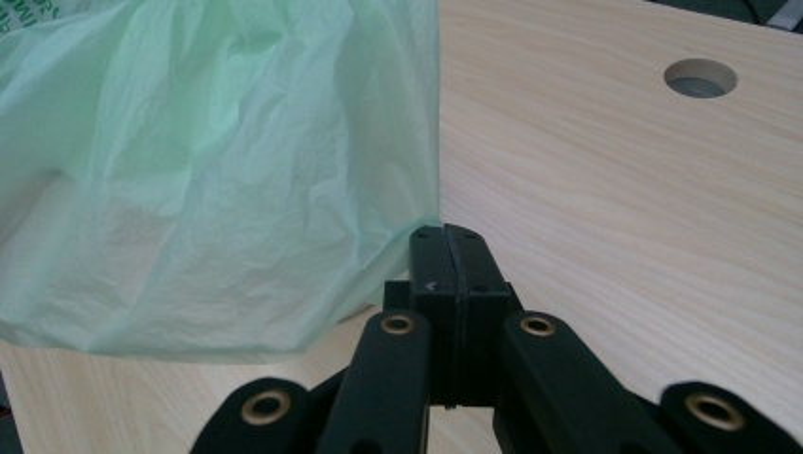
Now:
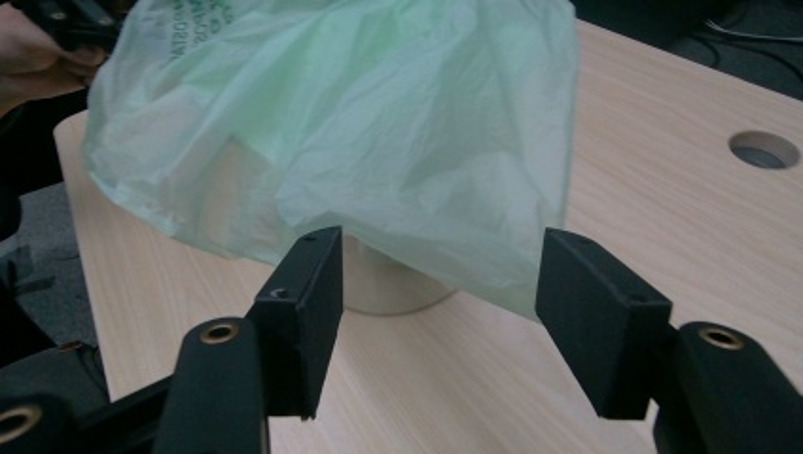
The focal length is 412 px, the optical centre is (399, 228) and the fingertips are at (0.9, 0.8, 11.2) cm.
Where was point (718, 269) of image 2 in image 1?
[666, 215]
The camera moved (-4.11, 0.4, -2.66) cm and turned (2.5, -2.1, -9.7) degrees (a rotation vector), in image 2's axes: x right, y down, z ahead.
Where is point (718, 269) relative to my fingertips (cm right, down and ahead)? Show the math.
In image 1: (666, 215)
Lens distortion: small
Corrected for the turn = (666, 215) rotated by (-2.5, 2.1, 9.7) degrees = (685, 280)
Shift in x = 685 - 718 = -33 px
Pixels from centre = 685 - 399 = 286 px
Depth = (focal length × move right - pixels from centre × move ahead) / shift = (412 × (-4.11) - 286 × (-2.66)) / (-33) = (-1693.32 - (-760.76)) / (-33) = -932.56 / (-33) = 28.3 cm
Right of the camera ≈ 22.2 cm
Down from the camera ≈ 2.9 cm
From the fingertips = (right, down, depth) - fingertips = (22.2, 2.9, 28.3) - (0.9, 0.8, 11.2) = (21.3, 2.1, 17.1) cm
Between the fingers? no
